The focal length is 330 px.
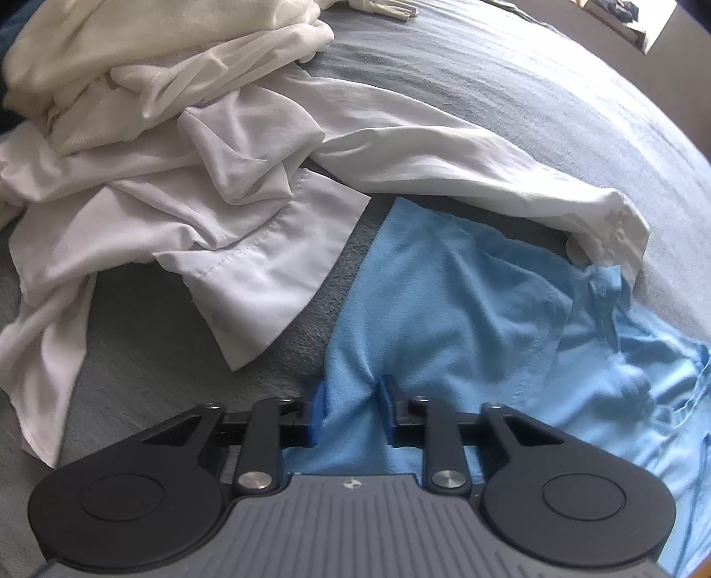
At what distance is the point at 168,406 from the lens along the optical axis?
0.464 feet

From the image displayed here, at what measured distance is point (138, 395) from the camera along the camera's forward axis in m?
0.14

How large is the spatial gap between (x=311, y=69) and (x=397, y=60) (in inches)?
3.71

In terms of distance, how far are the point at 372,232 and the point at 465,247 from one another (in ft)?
0.18

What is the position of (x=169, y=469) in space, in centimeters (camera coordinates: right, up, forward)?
(-3.7, -3.3, 5.5)

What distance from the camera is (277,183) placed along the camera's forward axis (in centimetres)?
18.3

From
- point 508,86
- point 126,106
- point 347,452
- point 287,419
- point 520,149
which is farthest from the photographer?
point 508,86

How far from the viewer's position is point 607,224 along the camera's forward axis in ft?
0.64

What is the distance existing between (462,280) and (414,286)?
1.13 inches

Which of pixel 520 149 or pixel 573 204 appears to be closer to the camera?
pixel 573 204

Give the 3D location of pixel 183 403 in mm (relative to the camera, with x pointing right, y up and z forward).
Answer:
(-82, -45, 143)

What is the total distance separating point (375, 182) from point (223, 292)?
0.371 ft

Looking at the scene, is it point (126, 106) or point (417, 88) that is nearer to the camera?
point (126, 106)

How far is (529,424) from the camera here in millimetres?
73

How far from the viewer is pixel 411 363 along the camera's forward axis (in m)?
0.16

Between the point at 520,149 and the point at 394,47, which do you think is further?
the point at 394,47

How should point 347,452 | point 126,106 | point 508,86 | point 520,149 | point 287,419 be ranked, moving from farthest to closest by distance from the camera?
point 508,86 > point 520,149 > point 126,106 > point 347,452 > point 287,419

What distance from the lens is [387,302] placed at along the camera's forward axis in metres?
0.17

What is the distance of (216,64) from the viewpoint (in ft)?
0.60

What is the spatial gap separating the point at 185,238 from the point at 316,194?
0.08 metres

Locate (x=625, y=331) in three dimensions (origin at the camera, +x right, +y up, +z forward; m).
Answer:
(0.200, -0.016, 0.184)

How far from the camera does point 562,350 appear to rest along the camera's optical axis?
17.3cm

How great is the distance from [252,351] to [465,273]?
121 mm
